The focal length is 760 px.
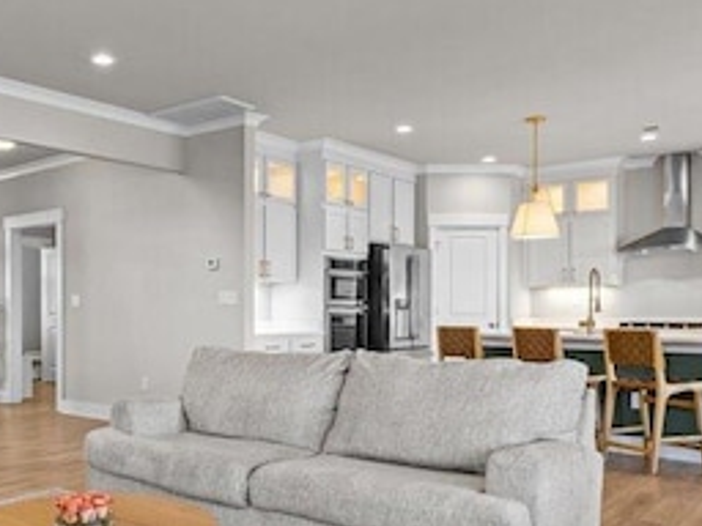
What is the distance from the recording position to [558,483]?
278 cm

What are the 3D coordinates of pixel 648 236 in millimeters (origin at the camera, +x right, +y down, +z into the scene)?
(2820, -206, 8179)

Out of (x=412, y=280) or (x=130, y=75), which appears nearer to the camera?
(x=130, y=75)

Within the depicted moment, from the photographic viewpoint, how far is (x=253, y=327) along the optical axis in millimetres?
6466

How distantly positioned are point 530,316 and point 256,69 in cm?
521

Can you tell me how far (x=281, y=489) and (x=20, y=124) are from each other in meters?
3.62

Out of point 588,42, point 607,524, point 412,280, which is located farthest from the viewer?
point 412,280

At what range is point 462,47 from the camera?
4966 millimetres

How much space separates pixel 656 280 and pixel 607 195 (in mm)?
1015

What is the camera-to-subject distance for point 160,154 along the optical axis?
21.1 ft

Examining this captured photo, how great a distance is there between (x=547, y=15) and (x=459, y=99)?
1709 mm

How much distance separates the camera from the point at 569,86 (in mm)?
5911

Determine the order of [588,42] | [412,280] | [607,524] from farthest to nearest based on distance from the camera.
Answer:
1. [412,280]
2. [588,42]
3. [607,524]

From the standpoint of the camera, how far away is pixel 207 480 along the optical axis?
315 centimetres

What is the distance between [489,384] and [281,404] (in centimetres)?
98

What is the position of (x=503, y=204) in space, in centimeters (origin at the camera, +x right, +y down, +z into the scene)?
(159, -61, 897)

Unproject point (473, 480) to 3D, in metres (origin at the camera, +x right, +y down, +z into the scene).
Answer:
(0.43, 0.82, 2.91)

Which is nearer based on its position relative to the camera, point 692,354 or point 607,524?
point 607,524

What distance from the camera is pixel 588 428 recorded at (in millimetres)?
3197

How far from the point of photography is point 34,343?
8774 mm

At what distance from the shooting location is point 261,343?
6678 millimetres

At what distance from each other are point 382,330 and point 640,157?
10.5ft

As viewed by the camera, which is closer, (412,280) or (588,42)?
(588,42)
